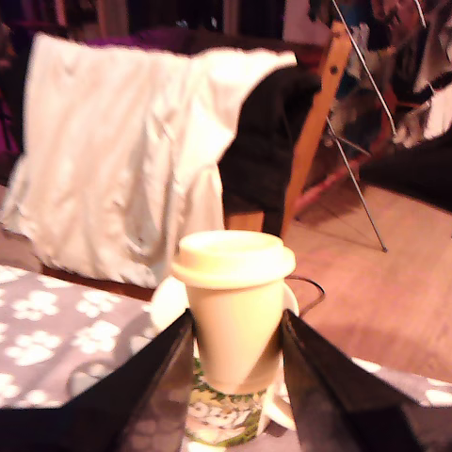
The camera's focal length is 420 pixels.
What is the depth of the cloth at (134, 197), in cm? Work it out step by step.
Physical span: about 28.3 cm
Endpoints: (118, 280), (164, 53)
Span in pixels = sqrt((164 - 118)^2 + (280 - 53)^2) = 232 px
Depth = focal length * physical span / span in pixels = 420 * 28.3 / 232 = 51.2 cm
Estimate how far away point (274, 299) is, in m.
0.113
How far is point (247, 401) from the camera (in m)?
0.226
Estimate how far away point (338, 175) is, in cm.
241.9
